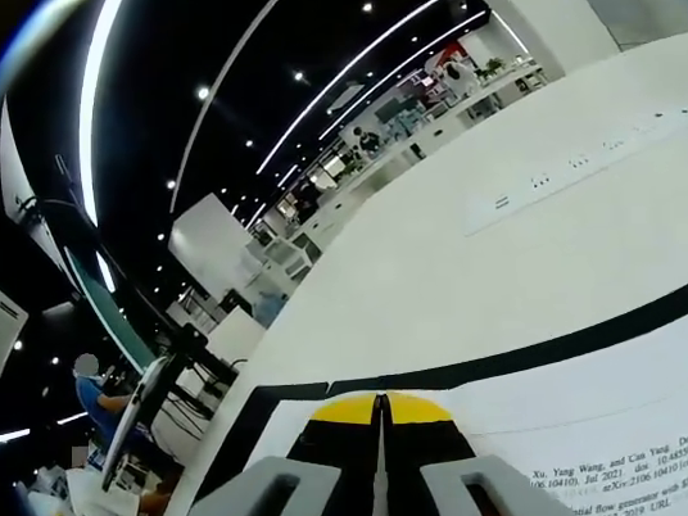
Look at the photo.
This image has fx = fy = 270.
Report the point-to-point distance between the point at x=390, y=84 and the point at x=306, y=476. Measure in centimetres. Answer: From the point at x=390, y=84 to the point at x=306, y=476 it is 672.1 cm.
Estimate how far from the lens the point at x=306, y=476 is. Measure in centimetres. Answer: The camera is separated from the point at x=306, y=476 by 5.1 cm.
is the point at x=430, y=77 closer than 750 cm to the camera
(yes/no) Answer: Yes
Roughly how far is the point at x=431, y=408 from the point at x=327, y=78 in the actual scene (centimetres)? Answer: The direct distance between the point at x=431, y=408 and the point at x=327, y=78 works out to 524.6 cm.
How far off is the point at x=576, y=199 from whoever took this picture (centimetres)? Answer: The range from the camera to the point at x=576, y=199 is 13.9 cm.
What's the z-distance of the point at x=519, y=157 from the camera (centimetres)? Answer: Along the camera's viewing axis, the point at x=519, y=157 is 27.3 cm out.
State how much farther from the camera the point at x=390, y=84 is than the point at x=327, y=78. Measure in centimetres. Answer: The distance from the camera to the point at x=390, y=84 exceeds that to the point at x=327, y=78 by 114.3 cm.
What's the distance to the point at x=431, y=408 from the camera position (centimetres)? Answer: The z-distance from the camera to the point at x=431, y=408 is 8.6 cm.
